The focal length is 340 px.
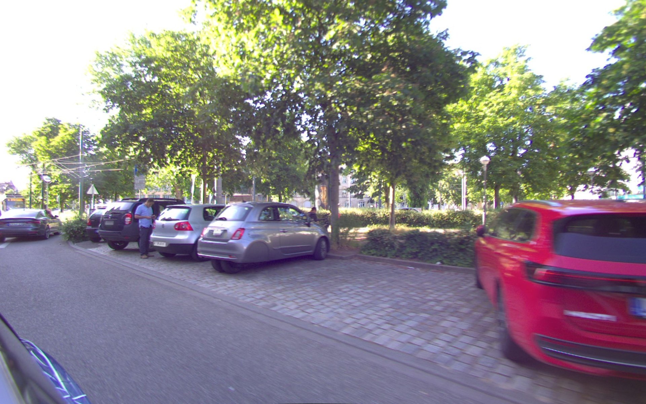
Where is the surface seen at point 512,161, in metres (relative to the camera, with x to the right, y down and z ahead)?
(12.97, -2.54, 22.35)

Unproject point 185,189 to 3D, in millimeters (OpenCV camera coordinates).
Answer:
(-15148, -1280, 38400)

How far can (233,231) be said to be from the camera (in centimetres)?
674

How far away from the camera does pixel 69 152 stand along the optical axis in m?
45.4

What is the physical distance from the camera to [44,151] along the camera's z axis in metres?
44.7

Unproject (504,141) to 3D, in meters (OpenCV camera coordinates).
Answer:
(12.95, -3.98, 23.26)

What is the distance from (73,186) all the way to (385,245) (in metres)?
53.1

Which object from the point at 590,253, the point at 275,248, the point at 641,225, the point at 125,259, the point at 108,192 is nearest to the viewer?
the point at 590,253

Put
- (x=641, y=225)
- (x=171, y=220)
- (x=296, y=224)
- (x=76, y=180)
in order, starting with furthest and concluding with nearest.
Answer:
1. (x=76, y=180)
2. (x=171, y=220)
3. (x=296, y=224)
4. (x=641, y=225)

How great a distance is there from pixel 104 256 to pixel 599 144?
16.2 m

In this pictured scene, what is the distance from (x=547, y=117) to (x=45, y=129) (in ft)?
216

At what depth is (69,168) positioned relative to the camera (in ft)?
146

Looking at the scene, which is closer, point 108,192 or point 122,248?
point 122,248

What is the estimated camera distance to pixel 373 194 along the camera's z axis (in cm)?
2287

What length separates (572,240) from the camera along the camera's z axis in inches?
96.1

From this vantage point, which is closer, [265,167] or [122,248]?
[122,248]

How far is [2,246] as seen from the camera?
43.5 ft

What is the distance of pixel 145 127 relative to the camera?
1246 centimetres

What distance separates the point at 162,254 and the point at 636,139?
13.2 m

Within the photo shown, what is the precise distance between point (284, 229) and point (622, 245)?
5.98 m

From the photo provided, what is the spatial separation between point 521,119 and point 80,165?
4741 cm

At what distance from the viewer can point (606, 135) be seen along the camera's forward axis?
36.7 ft
